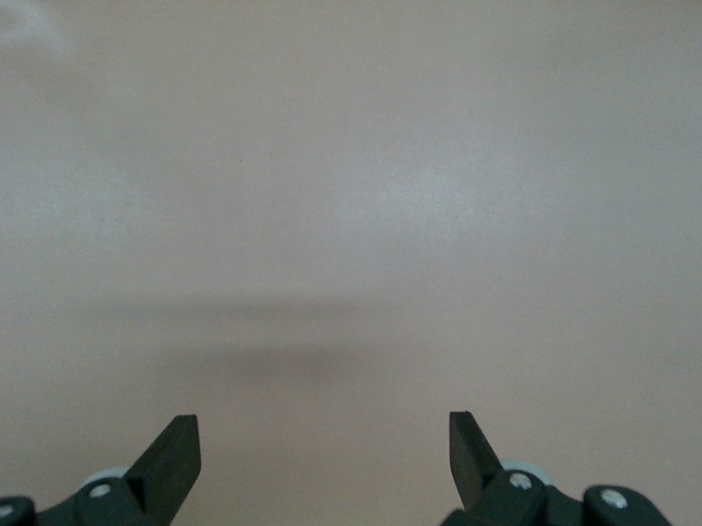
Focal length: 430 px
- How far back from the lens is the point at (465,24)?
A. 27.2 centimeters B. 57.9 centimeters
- B.
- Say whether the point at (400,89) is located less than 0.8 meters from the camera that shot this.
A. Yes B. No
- A.
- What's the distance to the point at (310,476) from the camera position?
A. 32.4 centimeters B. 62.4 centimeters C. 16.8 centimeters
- B.
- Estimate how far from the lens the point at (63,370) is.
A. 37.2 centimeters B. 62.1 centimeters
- B.
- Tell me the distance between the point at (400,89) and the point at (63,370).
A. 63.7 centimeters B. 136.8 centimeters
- A.
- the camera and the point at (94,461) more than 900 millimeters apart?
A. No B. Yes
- A.
